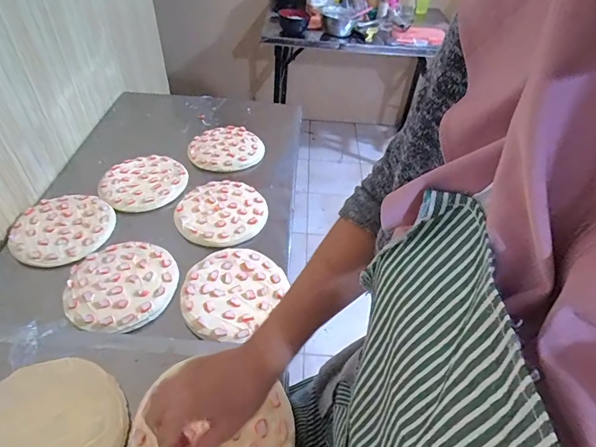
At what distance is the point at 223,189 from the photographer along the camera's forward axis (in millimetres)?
882

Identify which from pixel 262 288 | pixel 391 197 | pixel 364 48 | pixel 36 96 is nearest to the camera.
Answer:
pixel 391 197

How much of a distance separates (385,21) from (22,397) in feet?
6.756

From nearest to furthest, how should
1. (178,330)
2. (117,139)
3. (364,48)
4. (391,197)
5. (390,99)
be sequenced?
1. (391,197)
2. (178,330)
3. (117,139)
4. (364,48)
5. (390,99)

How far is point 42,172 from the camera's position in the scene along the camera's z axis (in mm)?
850

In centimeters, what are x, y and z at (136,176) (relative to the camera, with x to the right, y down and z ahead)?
(-39.7, -11.4, 89.9)

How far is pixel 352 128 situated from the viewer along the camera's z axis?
8.350ft

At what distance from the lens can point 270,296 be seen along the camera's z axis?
0.694 m

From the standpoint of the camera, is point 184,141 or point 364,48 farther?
point 364,48

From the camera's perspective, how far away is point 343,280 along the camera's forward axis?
39.2 cm

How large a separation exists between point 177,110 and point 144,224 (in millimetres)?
485

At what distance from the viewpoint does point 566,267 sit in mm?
152

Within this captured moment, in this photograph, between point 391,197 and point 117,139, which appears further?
point 117,139

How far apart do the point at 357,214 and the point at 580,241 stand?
26.0 centimetres

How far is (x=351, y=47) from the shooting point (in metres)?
1.701

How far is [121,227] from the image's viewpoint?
0.797 meters

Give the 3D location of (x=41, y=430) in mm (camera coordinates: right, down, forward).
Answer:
(-311, 251, 439)

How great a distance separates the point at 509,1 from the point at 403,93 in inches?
94.45

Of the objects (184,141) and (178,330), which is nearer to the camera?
(178,330)

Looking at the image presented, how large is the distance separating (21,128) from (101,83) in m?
0.427

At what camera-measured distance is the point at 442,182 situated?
0.198 m

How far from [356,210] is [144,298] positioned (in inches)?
17.45

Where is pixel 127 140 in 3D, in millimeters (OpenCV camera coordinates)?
(-468, -227, 1005)
